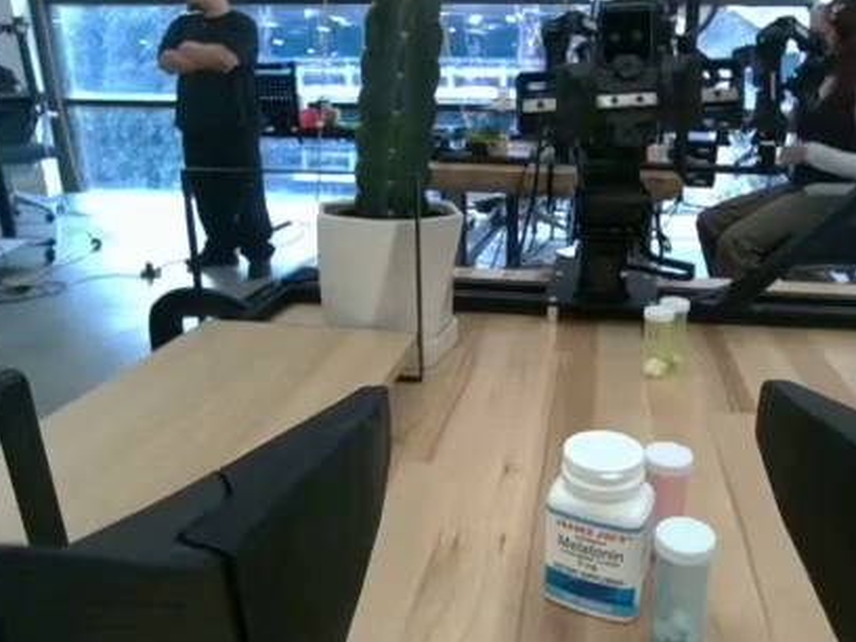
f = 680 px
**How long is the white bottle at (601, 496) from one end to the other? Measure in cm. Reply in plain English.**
In real life, the white bottle at (601, 496) is about 9.0 cm long.

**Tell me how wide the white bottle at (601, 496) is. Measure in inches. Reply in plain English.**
The breadth of the white bottle at (601, 496) is about 2.0 in.

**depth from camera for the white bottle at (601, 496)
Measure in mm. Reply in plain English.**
The camera is separated from the white bottle at (601, 496) by 312 mm.

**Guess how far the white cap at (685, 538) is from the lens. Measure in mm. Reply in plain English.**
The estimated depth of the white cap at (685, 538) from the camera is 297 mm.

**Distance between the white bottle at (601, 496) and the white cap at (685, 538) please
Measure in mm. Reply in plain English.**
The 3D distance between the white bottle at (601, 496) and the white cap at (685, 538) comes to 41 mm.

